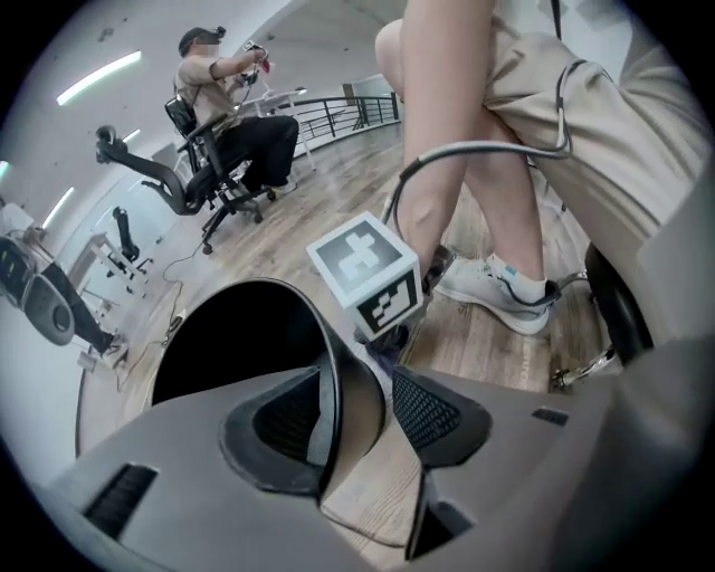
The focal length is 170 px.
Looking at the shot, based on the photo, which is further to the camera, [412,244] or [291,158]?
[291,158]

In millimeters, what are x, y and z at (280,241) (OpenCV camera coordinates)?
(-340, -192, 687)

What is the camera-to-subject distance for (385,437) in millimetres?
231

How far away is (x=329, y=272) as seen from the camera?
0.397 feet

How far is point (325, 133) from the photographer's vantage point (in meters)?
2.592

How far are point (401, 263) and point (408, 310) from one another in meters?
0.054

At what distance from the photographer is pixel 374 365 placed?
31.7 cm

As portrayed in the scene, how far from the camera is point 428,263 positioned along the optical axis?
169 mm

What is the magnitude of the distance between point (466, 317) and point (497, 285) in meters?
0.102

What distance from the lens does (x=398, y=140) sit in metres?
1.565

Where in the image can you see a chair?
(210, 148)

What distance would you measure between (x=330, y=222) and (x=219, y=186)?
34.92 inches

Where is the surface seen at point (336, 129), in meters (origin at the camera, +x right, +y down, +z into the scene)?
(-0.443, -3.161, 2.658)

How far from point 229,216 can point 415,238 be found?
176.5cm

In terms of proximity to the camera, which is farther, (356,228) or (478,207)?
(478,207)

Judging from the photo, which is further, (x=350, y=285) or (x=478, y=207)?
(x=478, y=207)

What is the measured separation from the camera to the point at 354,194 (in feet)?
2.596

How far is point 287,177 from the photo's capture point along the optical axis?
1146 millimetres
